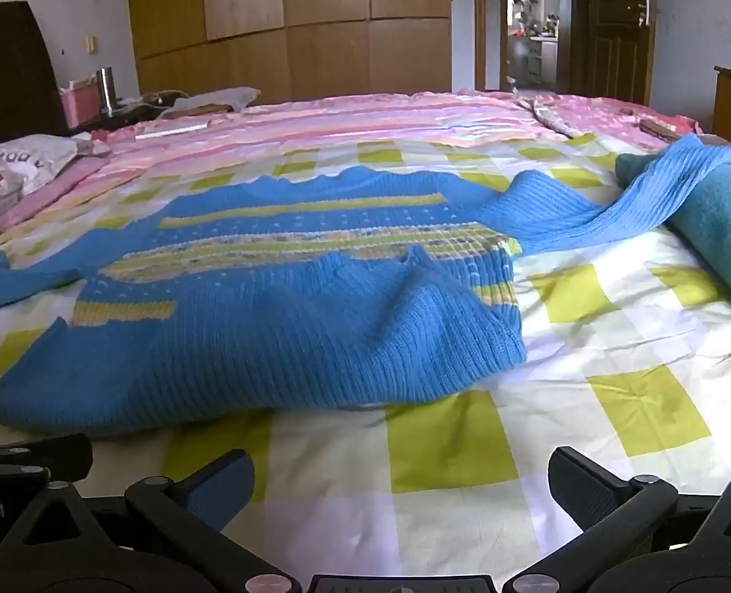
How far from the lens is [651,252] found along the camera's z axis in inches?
13.10

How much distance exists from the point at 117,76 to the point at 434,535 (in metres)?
2.582

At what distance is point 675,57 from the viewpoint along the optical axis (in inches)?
73.38

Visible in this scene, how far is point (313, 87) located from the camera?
7.491 ft

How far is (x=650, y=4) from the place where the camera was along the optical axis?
1814 millimetres

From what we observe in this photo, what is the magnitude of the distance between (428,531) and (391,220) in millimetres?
282

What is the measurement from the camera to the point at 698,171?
13.02 inches

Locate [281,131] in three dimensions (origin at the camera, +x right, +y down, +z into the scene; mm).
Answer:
(-176, -341, 890)

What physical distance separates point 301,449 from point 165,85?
2.621 metres

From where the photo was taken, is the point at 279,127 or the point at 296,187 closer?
the point at 296,187

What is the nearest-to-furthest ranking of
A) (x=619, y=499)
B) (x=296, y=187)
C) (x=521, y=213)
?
(x=619, y=499) < (x=521, y=213) < (x=296, y=187)

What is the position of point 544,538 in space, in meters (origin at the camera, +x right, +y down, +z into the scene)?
(0.063, 0.085, 0.137)

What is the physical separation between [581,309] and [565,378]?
7.8 centimetres

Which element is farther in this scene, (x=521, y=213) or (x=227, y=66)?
(x=227, y=66)

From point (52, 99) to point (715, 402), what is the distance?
1.870m

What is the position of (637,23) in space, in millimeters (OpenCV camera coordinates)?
(1528, -1668, 1976)

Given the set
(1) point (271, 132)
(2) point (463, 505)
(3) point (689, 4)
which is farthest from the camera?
(3) point (689, 4)

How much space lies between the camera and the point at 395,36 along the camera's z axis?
2164 mm

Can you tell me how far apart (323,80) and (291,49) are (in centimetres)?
25.4

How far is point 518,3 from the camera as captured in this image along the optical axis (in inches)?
166.36

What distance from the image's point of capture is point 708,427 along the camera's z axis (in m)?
0.180

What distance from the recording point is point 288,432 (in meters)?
0.192

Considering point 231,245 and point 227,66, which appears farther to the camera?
point 227,66
